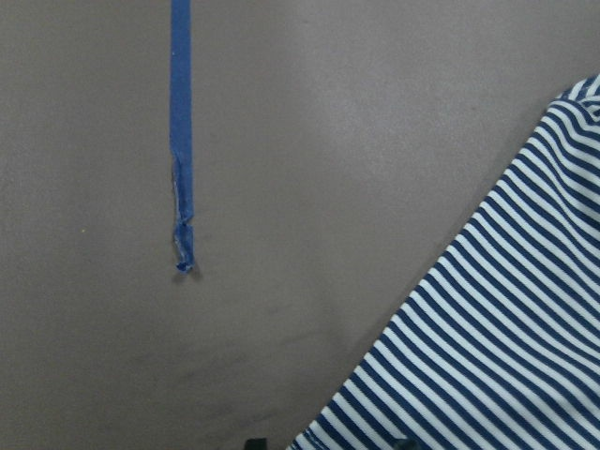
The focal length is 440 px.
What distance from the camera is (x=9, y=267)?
17.9 centimetres

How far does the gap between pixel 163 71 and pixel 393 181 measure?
0.399ft

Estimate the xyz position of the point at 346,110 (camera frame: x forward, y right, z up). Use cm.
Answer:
(20.6, 2.2, 5.5)

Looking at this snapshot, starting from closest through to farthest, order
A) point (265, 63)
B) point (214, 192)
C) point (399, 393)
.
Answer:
1. point (399, 393)
2. point (214, 192)
3. point (265, 63)

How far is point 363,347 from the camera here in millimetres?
172

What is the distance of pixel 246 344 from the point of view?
0.560 feet

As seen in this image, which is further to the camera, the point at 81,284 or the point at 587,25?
the point at 587,25

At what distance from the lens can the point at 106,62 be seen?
21.2cm

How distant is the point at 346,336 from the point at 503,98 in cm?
13.7

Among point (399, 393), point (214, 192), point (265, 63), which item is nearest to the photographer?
point (399, 393)

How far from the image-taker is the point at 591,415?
0.530ft

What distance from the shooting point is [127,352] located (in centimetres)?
16.9

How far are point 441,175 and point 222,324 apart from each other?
115 millimetres

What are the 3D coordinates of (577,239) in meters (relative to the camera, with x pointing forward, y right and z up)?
(0.185, 0.118, -0.005)

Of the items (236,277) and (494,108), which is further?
(494,108)

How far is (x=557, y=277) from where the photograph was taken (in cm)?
18.0

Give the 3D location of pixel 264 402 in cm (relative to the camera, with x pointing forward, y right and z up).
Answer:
(16.4, -1.3, -6.6)

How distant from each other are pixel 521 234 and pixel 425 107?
0.239 ft

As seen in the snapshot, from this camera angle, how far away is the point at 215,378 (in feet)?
0.55

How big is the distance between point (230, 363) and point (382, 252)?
0.251 ft

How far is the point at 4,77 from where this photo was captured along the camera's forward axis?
0.21 meters

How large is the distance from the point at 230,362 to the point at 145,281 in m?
0.05
